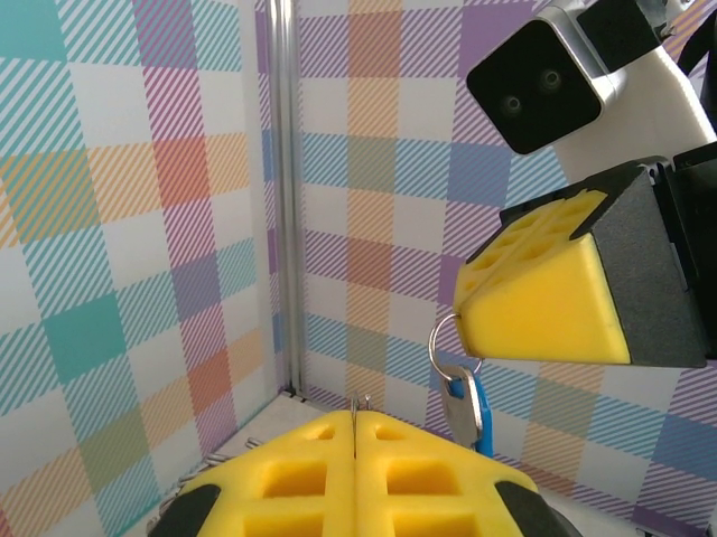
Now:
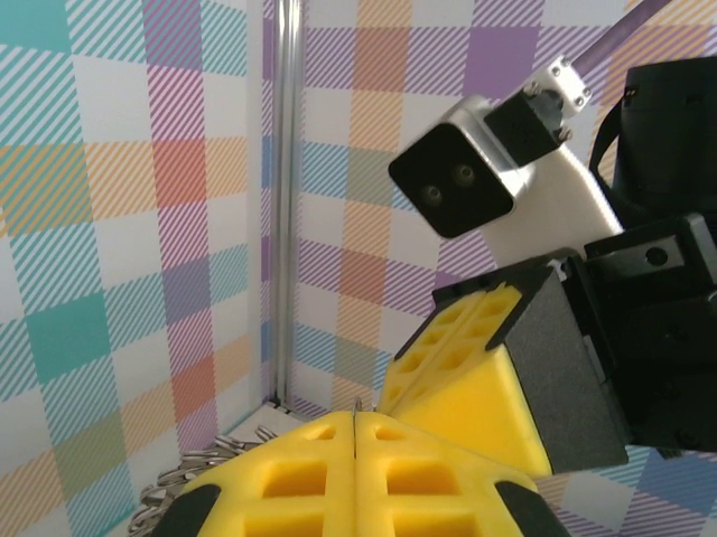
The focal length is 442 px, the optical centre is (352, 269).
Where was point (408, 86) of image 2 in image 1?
[403, 71]
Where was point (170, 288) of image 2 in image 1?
[180, 285]
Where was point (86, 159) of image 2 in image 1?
[90, 164]
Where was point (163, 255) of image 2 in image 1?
[171, 254]
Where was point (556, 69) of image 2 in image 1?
moved
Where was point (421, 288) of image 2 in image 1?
[428, 271]
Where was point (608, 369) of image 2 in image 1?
moved
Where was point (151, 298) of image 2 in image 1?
[162, 296]
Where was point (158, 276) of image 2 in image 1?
[168, 275]
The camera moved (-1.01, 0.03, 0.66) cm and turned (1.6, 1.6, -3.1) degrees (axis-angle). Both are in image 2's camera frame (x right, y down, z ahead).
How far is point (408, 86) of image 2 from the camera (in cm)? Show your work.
Same point in image 1: (403, 71)
Lens distortion: small
Corrected for the turn = (403, 71) rotated by (-1.6, -1.6, 3.1) degrees = (400, 89)
Disparity in x = 400 - 408 = -8 px, too small to triangulate
Depth ~ 65.0 cm
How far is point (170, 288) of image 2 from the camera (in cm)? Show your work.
Same point in image 1: (180, 285)
Lens distortion: small
Corrected for the turn = (180, 285) rotated by (-1.6, -1.6, 3.1) degrees = (164, 288)
Disparity in x = 164 - 170 = -6 px, too small to triangulate
Depth ~ 63.2 cm
